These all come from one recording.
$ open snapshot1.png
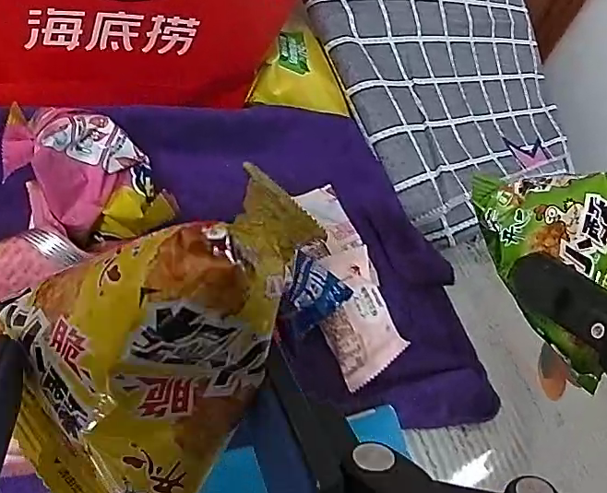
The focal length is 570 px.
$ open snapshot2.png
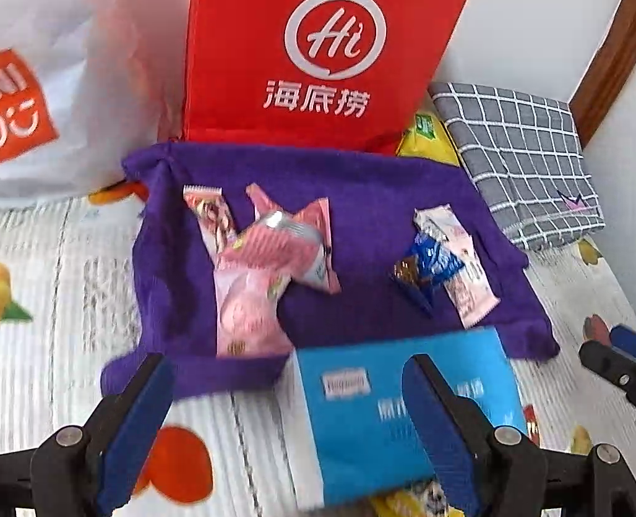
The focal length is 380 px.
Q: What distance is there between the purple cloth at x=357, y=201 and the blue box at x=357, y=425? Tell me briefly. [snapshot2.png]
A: I'd say 9.4 inches.
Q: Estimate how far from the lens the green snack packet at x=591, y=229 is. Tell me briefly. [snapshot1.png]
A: I'd say 7.1 inches.
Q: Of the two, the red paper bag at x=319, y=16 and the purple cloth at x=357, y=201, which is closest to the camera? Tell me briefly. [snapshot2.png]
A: I'd say the red paper bag.
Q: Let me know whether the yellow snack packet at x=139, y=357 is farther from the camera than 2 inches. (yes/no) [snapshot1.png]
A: Yes.
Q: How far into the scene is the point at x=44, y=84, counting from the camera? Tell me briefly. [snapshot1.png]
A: Maybe 11.1 inches.
